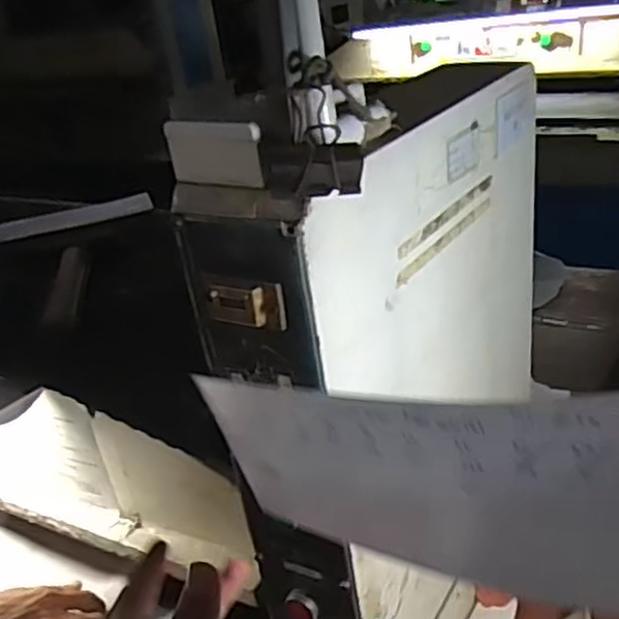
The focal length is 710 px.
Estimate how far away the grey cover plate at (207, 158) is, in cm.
41.8
